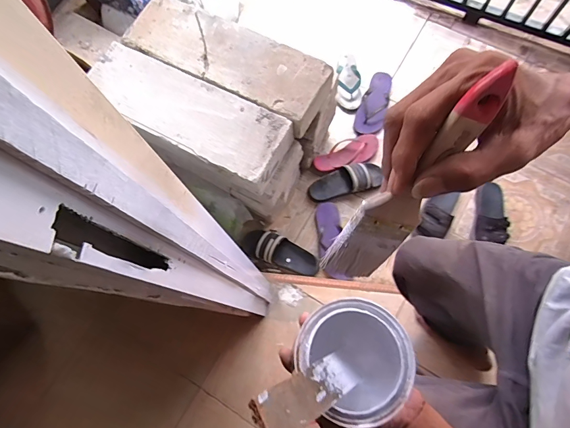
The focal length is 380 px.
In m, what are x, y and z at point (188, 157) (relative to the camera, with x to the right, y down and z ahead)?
(-0.258, -0.151, 1.009)

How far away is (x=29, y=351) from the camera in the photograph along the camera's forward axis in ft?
3.763

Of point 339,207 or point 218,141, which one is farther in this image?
point 339,207

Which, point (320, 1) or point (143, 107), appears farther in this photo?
point (320, 1)

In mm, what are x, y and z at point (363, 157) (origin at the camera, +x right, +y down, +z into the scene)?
(285, -204, 1364)

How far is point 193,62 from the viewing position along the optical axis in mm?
1055

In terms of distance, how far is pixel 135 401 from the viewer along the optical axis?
44.89 inches

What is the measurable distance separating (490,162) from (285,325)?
1.013 m

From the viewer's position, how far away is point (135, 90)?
1.045 m

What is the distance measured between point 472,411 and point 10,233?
609mm

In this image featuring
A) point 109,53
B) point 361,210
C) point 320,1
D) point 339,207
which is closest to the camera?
point 361,210

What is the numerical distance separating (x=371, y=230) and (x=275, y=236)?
39.42 inches

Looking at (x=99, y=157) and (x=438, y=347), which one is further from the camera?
(x=438, y=347)

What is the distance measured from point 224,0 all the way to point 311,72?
0.859 metres

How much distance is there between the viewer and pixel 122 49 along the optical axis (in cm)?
109.8

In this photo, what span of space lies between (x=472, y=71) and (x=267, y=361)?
1.081m

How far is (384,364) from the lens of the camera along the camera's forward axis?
37.9 cm

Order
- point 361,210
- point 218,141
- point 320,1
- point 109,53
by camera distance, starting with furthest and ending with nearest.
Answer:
point 320,1 > point 109,53 > point 218,141 > point 361,210

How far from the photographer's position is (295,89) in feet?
3.300

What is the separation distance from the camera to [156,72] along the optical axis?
3.475 ft

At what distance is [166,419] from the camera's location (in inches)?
43.86

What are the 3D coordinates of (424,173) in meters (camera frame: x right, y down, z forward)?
(0.084, -0.024, 0.227)

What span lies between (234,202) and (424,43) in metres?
1.014
